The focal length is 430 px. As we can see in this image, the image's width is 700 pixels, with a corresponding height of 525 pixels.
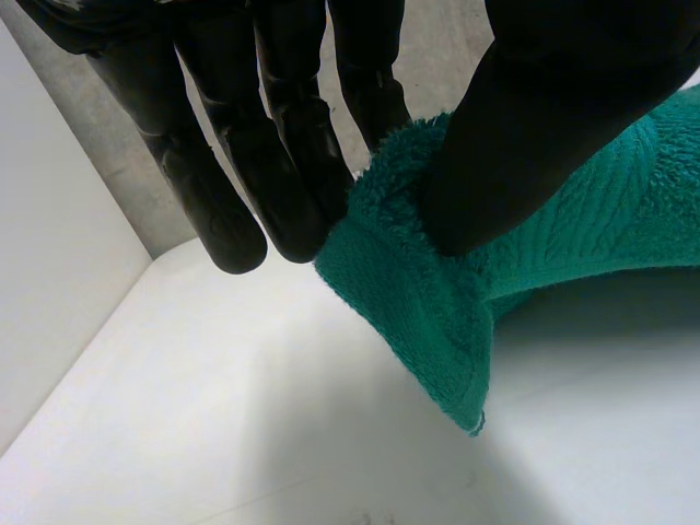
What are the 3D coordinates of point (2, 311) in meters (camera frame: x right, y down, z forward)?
(-0.304, 0.039, 0.371)

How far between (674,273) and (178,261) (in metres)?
0.56

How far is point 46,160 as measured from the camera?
51.2 centimetres

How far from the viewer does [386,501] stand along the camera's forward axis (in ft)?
0.53

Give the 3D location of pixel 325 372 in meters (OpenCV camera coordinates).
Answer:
(-0.015, 0.061, 0.247)

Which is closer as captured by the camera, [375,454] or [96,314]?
[375,454]

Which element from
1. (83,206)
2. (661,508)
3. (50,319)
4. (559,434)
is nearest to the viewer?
(661,508)

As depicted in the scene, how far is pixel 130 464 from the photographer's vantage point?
0.790 feet

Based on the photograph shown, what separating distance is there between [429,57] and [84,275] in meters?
0.55

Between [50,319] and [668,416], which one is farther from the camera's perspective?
[50,319]

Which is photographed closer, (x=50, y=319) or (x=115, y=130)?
(x=50, y=319)

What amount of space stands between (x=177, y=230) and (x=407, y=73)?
1.407ft

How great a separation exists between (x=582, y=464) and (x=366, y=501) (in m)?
0.08

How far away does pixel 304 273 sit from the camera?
386 mm

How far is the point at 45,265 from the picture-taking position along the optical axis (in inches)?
17.40

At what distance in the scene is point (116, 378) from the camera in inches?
13.70

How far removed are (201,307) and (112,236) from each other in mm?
267

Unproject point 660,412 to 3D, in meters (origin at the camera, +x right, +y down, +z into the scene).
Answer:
(0.110, 0.052, 0.151)

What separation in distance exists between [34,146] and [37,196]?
74mm

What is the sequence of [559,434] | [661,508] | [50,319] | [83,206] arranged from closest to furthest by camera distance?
1. [661,508]
2. [559,434]
3. [50,319]
4. [83,206]

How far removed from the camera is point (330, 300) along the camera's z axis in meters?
0.32

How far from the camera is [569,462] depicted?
148 mm

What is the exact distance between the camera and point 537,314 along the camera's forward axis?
22.2 cm
